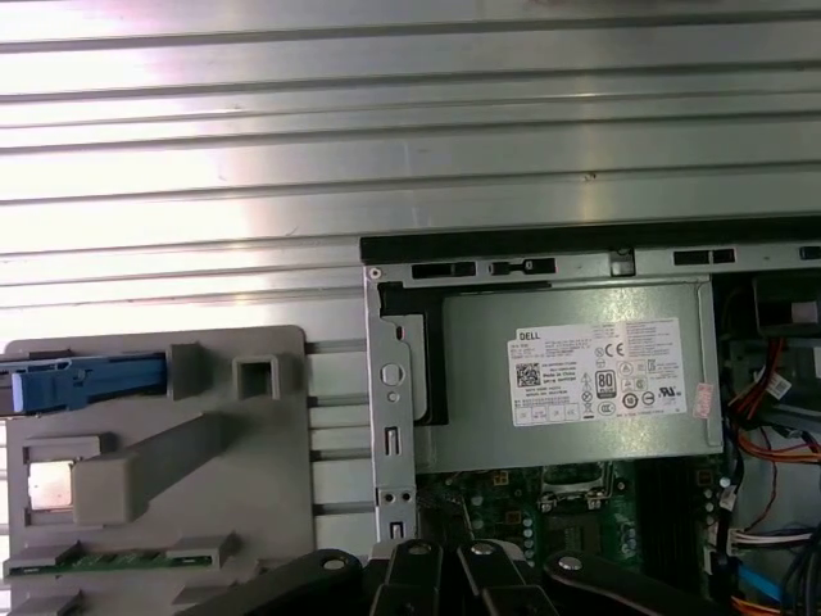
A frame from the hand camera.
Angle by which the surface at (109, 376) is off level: 89 degrees
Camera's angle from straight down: 3 degrees
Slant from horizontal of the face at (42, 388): 72 degrees
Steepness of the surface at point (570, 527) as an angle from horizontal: 4 degrees
